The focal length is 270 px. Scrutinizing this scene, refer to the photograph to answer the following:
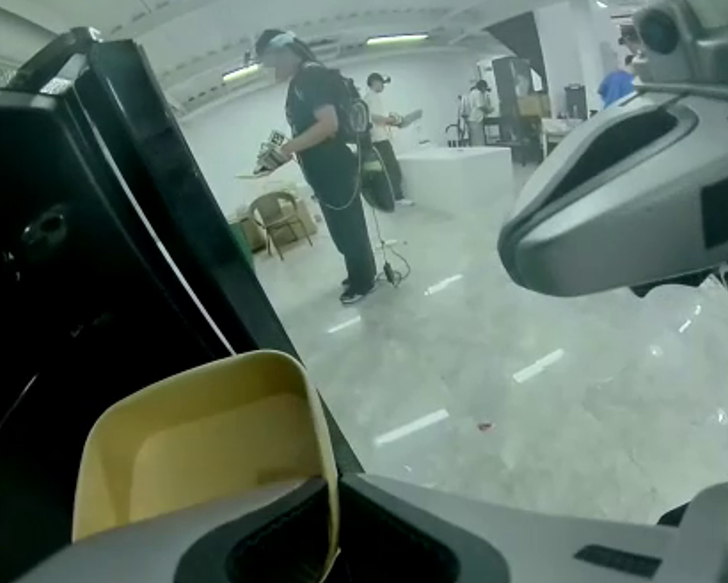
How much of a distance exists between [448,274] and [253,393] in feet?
6.124

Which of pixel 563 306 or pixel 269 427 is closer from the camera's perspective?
pixel 269 427

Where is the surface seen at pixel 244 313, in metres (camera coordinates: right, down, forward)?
(-0.112, 0.018, 0.236)

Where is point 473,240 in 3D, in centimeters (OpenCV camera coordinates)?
(91.1, -43.9, 225.1)

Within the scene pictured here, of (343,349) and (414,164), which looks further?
(414,164)

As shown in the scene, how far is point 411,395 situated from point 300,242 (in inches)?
104.12

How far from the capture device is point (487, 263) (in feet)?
6.229

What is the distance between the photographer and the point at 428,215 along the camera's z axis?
9.944ft

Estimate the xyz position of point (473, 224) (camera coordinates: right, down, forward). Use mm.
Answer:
(1035, -651, 2554)

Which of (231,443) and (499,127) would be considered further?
(499,127)

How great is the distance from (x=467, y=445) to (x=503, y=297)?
96.0cm

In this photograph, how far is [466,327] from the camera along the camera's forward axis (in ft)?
4.542

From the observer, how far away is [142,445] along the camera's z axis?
122 mm

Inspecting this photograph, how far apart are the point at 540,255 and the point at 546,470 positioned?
1022 millimetres

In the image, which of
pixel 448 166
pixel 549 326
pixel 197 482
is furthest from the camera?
pixel 448 166

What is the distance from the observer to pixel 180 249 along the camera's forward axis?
0.625 ft

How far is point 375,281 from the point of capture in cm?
200.8

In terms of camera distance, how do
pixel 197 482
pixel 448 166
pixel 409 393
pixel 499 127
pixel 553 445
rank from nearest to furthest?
pixel 197 482
pixel 553 445
pixel 409 393
pixel 448 166
pixel 499 127

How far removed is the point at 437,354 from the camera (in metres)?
1.266

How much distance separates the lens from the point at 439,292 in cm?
171.4

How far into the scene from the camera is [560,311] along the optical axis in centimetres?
133.2

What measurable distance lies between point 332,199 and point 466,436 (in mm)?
1375

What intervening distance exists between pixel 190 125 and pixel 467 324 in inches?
203.62
